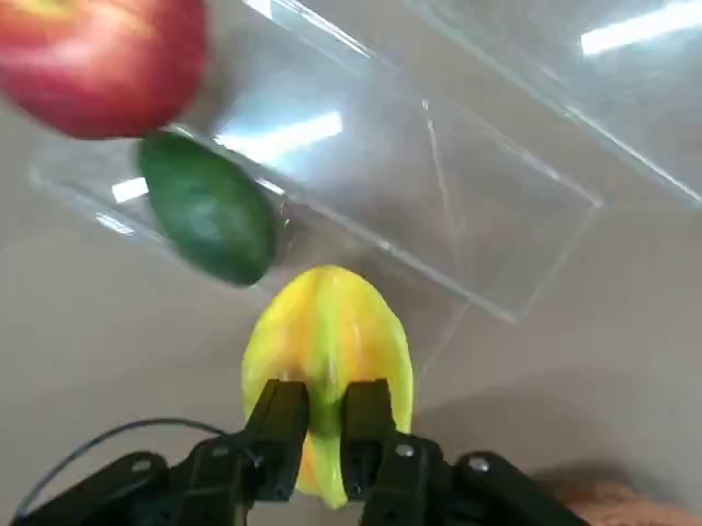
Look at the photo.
What is the distance between the camera and the green fruit located at [208, 219]? I'd estimate 21.7 cm.
Give an estimate of the distance between the green fruit located at [208, 219] and the display platform located at [461, 186]. The distance is about 17.8 cm.
Depth reading at point [622, 107]? Looks like 30.0 cm.
